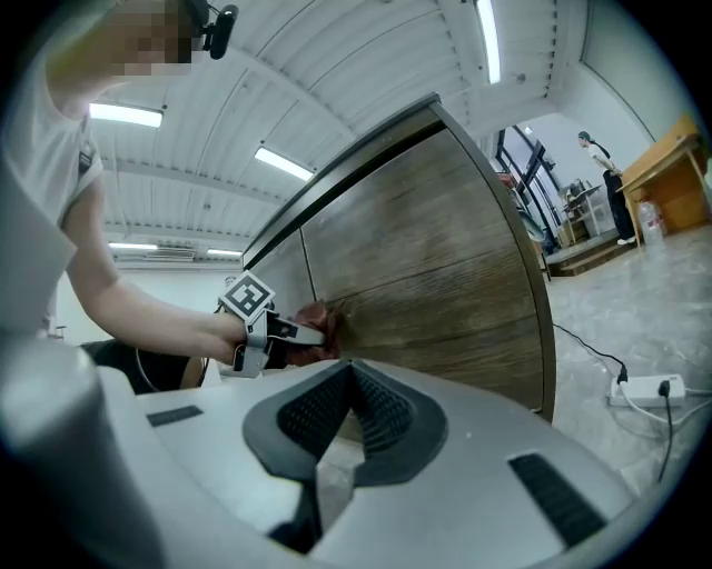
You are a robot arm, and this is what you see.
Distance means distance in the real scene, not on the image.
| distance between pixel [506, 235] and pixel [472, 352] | 0.166 metres. |
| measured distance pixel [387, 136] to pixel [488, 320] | 0.352 metres. |
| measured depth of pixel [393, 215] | 0.262 metres. |
